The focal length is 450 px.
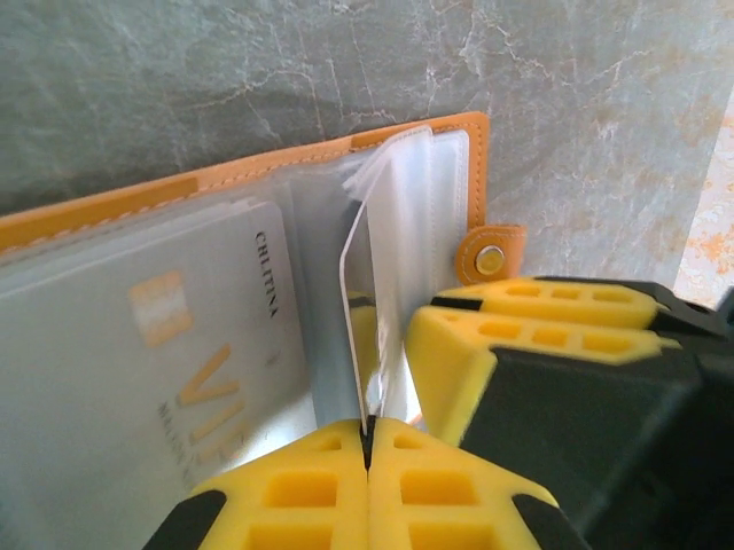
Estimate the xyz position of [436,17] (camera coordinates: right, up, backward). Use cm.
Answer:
(2.1, 7.1, -12.3)

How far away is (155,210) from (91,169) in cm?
1.2

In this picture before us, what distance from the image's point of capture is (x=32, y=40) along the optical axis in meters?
0.065

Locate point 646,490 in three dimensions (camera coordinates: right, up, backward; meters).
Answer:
(0.059, -0.044, -0.092)

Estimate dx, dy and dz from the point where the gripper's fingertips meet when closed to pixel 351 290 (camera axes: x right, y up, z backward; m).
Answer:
(-0.004, 0.031, -0.013)

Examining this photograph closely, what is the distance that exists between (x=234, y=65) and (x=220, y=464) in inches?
3.37

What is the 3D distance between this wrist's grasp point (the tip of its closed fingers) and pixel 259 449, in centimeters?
3.3

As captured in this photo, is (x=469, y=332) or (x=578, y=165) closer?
(x=469, y=332)

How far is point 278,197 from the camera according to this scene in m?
0.099

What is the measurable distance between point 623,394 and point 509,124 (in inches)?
4.41

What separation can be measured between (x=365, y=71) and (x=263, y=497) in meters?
0.095

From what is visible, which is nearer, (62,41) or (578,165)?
(62,41)

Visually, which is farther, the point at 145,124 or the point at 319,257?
the point at 319,257

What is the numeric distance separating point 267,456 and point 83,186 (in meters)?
0.054

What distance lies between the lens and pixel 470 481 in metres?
0.067

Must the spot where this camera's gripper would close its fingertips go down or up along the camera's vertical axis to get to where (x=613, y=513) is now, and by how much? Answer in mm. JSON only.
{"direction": "down", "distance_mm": 18}

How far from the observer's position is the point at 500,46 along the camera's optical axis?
5.85 inches

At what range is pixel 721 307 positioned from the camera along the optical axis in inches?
5.14

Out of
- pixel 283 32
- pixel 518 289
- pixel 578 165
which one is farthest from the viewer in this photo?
pixel 578 165

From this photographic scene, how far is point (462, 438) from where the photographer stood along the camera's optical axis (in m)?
0.108

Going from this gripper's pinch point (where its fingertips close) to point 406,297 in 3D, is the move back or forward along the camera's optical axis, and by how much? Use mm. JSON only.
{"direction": "forward", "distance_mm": 42}

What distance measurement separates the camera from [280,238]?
0.332 ft

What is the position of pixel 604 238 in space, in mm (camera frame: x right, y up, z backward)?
(154, 24, -284)

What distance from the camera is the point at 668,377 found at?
0.278ft

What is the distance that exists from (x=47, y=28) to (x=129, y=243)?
33mm

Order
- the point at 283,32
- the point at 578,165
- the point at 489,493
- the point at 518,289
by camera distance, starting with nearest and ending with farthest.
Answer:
the point at 489,493
the point at 283,32
the point at 518,289
the point at 578,165

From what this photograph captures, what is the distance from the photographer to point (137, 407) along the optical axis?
0.083 metres
